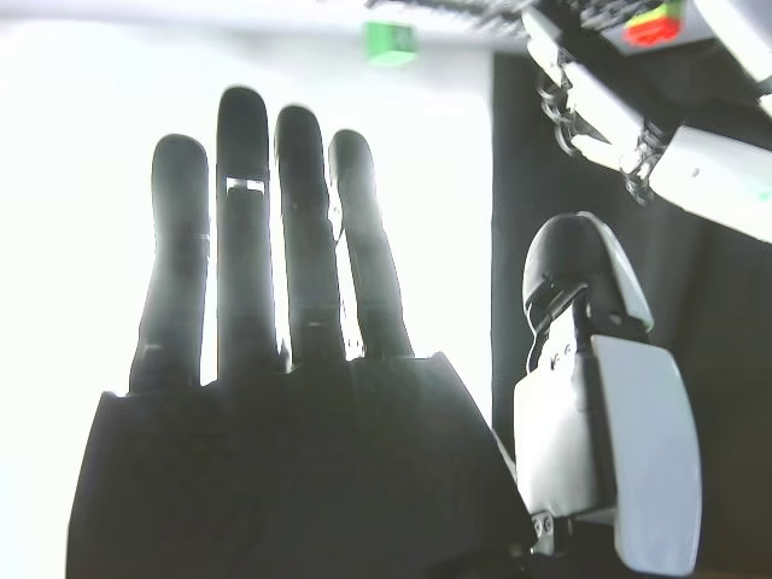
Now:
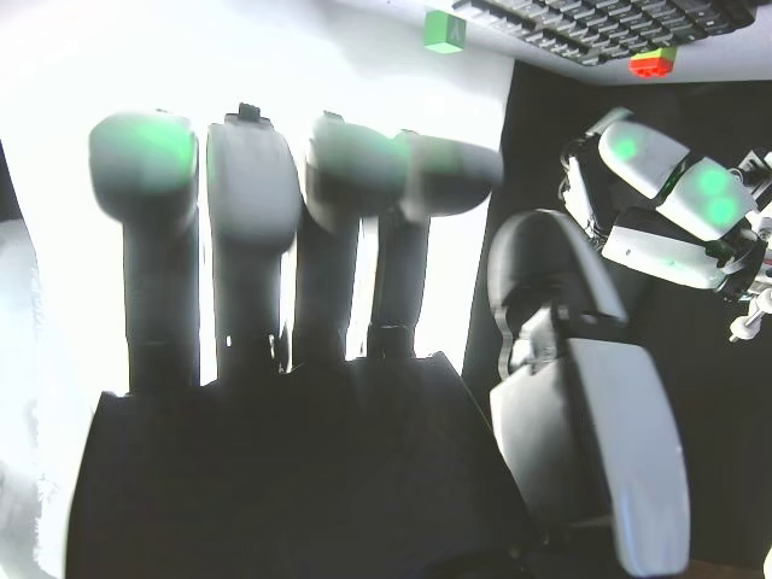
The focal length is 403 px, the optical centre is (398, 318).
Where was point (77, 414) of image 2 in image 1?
[42, 539]
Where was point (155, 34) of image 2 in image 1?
[51, 109]
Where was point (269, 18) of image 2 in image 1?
[183, 64]
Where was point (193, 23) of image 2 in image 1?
[94, 88]
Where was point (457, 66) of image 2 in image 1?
[423, 71]
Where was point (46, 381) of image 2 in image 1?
[3, 509]
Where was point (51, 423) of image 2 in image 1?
[14, 555]
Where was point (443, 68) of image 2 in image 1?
[403, 78]
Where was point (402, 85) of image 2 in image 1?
[357, 107]
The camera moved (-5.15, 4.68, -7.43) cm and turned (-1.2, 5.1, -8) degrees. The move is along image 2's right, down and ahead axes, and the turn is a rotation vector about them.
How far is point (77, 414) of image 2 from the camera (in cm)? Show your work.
Match in image 1: (42, 539)
Lens distortion: too large to triangulate
Depth by eye: about 39.1 cm
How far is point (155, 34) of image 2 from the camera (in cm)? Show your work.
Match in image 1: (51, 109)
Lens distortion: too large to triangulate
Depth by eye: about 34.4 cm
